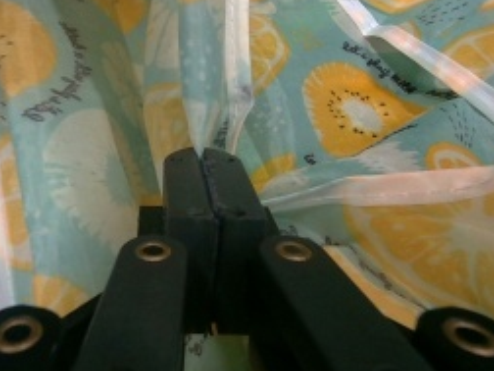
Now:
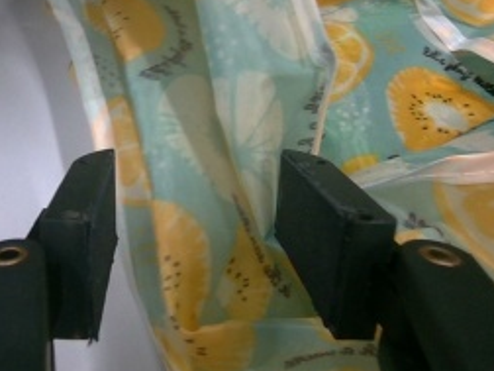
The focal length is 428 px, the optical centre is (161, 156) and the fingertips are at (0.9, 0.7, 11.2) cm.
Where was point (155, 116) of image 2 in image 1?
[40, 167]
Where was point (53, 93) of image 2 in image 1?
out of view
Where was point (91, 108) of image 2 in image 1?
out of view
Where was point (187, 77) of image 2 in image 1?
[82, 113]
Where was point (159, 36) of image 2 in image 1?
[49, 64]
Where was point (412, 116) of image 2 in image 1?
[330, 114]
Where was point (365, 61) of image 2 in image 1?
[280, 58]
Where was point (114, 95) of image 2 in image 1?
[5, 131]
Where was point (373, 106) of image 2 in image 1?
[287, 105]
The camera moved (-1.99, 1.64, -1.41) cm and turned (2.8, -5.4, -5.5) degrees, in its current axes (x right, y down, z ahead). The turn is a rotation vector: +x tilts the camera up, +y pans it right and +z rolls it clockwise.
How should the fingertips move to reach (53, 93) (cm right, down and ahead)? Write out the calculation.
Same point in image 1: out of view, so can't triangulate
Depth by eye ≈ 17.8 cm
Right of the camera = (x − centre x) × depth ÷ focal length = (53 − 161) × 17.8 ÷ 428 = -4.5 cm
Down from the camera = (y − centre y) × depth ÷ focal length = (93 − 156) × 17.8 ÷ 428 = -2.6 cm
From the fingertips = (right, down, depth) − fingertips = (-4.5, -2.6, 17.8) − (0.9, 0.7, 11.2) = (-5.4, -3.3, 6.6) cm
Is that point where the fingertips would close? no
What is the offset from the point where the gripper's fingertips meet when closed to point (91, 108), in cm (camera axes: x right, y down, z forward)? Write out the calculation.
Same point in image 1: out of view, so can't triangulate
Depth by eye ≈ 13.6 cm
Right of the camera = (x − centre x) × depth ÷ focal length = (91 − 161) × 13.6 ÷ 428 = -2.2 cm
Down from the camera = (y − centre y) × depth ÷ focal length = (108 − 156) × 13.6 ÷ 428 = -1.5 cm
From the fingertips = (right, down, depth) − fingertips = (-2.2, -1.5, 13.6) − (0.9, 0.7, 11.2) = (-3.1, -2.2, 2.4) cm
Is that point where the fingertips would close? no
